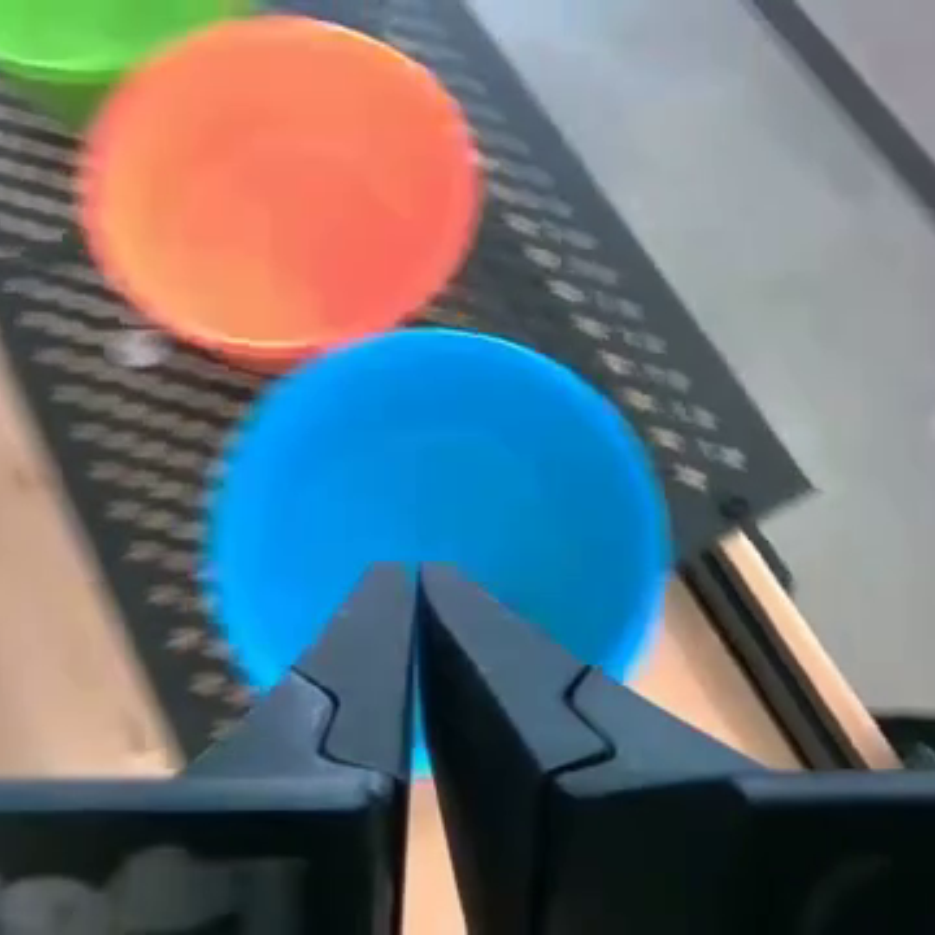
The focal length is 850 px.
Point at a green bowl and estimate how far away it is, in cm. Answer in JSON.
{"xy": [61, 48], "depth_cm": 29.5}
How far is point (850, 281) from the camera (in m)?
1.448
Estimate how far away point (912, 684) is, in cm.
125.1
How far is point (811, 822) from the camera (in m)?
0.035
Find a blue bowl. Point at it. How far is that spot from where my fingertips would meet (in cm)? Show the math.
Where the fingertips would meet: at (429, 611), depth ~ 10.9 cm
Blue bowl: at (432, 450), depth ~ 27.4 cm
Forward = object depth - fingertip depth = 27.4 - 10.9 = 16.5 cm
Right of the fingertips ~ 1.7 cm
Down from the fingertips ~ -2.4 cm
Total distance = sqrt(forward**2 + right**2 + down**2) = sqrt(16.5**2 + 1.7**2 + (-2.4)**2) = 16.8 cm
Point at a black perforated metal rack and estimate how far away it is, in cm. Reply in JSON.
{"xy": [136, 403], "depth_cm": 29.8}
